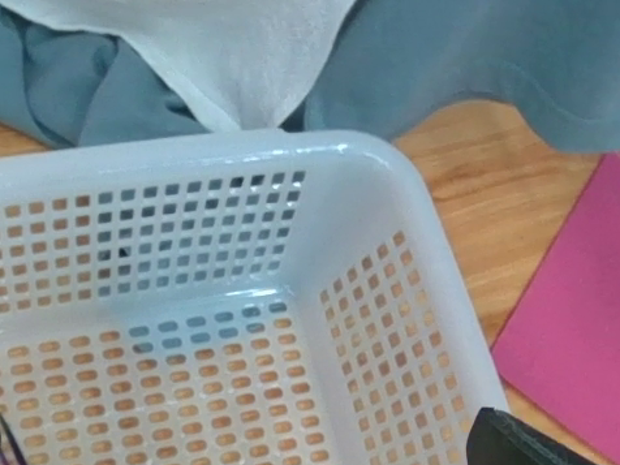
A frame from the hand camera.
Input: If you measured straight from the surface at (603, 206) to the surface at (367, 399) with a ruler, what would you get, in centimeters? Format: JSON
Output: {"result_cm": 24.5}
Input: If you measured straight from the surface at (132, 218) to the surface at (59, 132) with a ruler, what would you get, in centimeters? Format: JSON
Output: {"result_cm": 10.6}
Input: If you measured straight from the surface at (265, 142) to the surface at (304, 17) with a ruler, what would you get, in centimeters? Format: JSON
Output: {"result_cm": 5.9}
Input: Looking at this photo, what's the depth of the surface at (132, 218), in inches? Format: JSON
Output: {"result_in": 15.6}
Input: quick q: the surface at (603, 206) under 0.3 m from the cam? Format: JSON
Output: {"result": false}
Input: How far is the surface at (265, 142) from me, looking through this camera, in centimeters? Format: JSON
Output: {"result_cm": 40.1}
